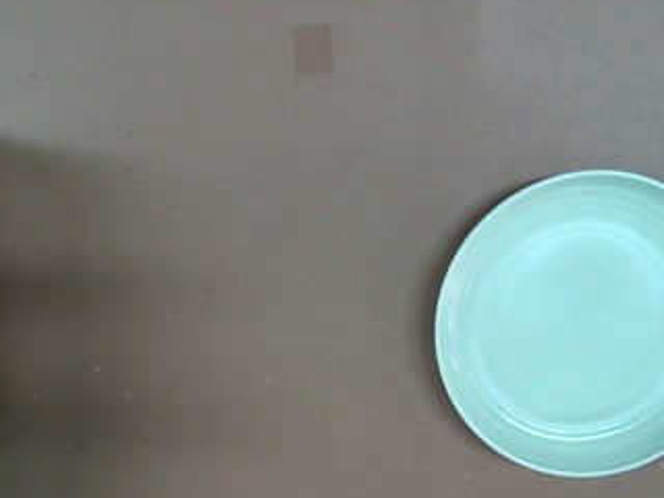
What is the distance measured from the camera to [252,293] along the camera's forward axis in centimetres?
52.8

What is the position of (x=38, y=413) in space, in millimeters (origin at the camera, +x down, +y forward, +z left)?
(112, 537, 199)

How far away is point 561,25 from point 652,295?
181 millimetres

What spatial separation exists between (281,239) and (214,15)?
14.4cm

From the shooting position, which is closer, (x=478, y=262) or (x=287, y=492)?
(x=478, y=262)

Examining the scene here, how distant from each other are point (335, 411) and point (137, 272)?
0.160m

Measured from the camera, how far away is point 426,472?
1.770ft

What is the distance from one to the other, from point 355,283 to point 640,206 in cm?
18.6

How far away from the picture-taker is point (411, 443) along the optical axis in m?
0.538

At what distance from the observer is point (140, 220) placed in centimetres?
52.3

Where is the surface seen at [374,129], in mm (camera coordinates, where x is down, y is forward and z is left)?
(-74, 516, -27)

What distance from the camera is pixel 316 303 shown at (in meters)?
0.528

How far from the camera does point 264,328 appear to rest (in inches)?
20.87

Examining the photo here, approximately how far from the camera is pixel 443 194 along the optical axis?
520 millimetres

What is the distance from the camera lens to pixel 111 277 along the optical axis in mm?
527

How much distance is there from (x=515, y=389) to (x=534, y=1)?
245 mm

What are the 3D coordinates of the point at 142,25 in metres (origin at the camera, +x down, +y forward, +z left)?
(-0.137, 0.510, 0.117)

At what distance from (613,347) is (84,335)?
34.9cm

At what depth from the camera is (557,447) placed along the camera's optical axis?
20.60 inches
